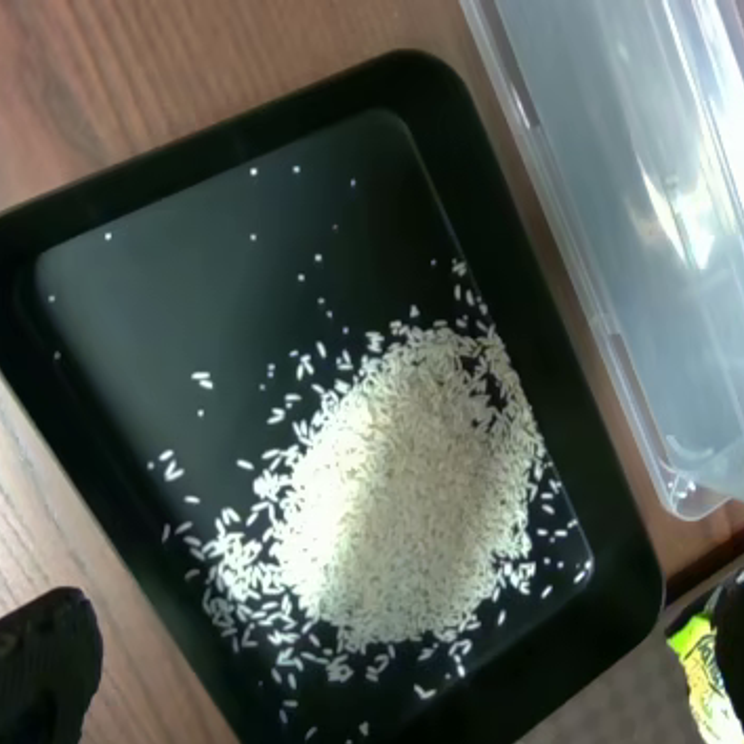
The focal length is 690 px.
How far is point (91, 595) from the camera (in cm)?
25.7
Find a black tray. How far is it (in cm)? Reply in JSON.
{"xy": [133, 286], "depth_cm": 25.2}
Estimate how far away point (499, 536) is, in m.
0.320
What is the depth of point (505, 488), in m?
0.319
